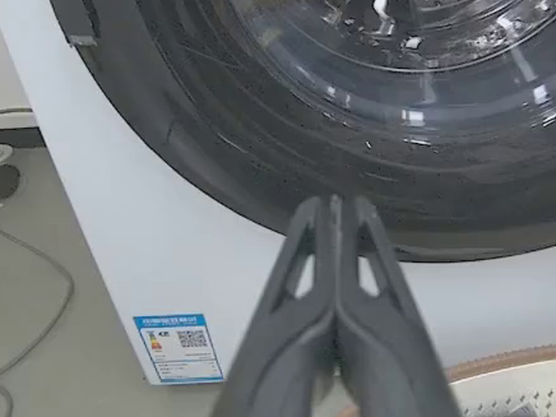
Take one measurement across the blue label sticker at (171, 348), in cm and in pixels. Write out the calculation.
Real size ≈ 6.8 cm
Endpoints: (146, 350), (213, 347)
Size in pixels = √((213 − 146)² + (350 − 347)²) = 67 px
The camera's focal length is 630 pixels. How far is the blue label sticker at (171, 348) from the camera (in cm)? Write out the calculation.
Distance from the camera = focal length × real size / size in pixels = 630 × 6.8 / 67 = 63.9 cm
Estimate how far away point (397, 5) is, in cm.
44.6
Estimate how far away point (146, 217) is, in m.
0.512
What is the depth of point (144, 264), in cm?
54.6
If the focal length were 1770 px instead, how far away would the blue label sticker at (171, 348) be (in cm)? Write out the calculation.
Distance from the camera = focal length × real size / size in pixels = 1770 × 6.8 / 67 = 179.6 cm
